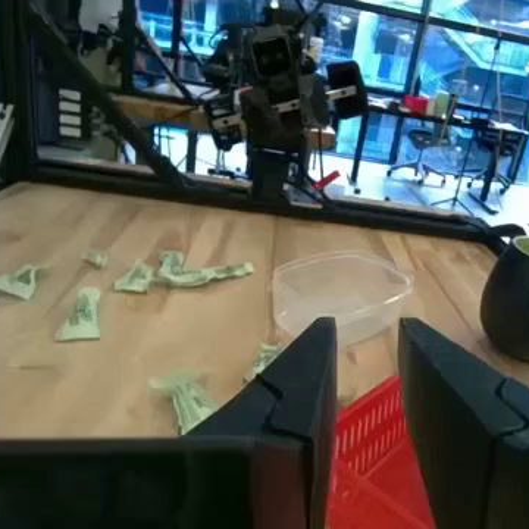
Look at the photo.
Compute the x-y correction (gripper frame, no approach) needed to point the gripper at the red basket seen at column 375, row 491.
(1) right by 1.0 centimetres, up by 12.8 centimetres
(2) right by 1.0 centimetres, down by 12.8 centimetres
2

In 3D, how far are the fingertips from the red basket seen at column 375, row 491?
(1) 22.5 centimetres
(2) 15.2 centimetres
2

